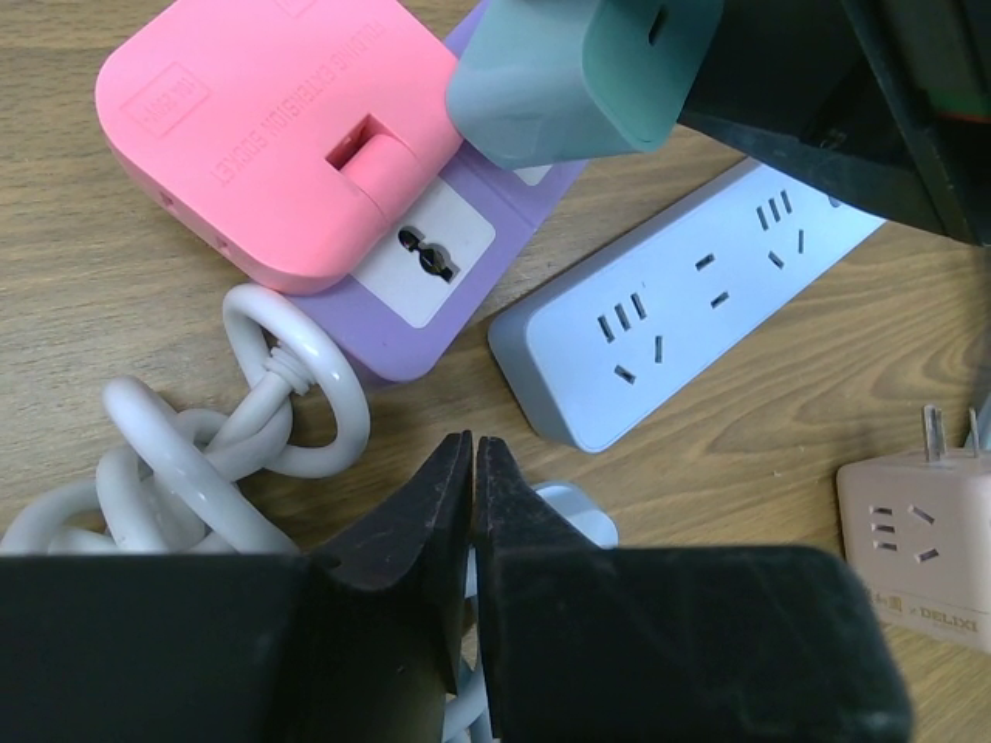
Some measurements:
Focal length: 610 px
Q: If the image is revealed gradually from the bottom up, which of the white plug at (914, 506) or the purple power strip at (390, 352) appears first?
A: the white plug
Q: If the rule is 'grab the white plug at (914, 506) unless it is farther from the camera than the purple power strip at (390, 352)', should the white plug at (914, 506) be grabbed?
A: no
Q: If the purple power strip at (390, 352) were moved halfway toward the white plug at (914, 506), would it then be right of the white plug at (914, 506) in the camera's view?
A: no
Q: For someone standing across from the camera and looking straight back at it, is the white power strip at (593, 352) to the right or left of the purple power strip at (390, 352)?
A: left
Q: Horizontally in the camera view, the space between the white plug at (914, 506) and the white power strip at (593, 352) lies on which side of the white plug at (914, 506), left or right?
A: left
Q: If the picture were mirrored top-to-bottom, would the white power strip at (593, 352) then sit nearer the bottom edge than the white plug at (914, 506)?
A: yes
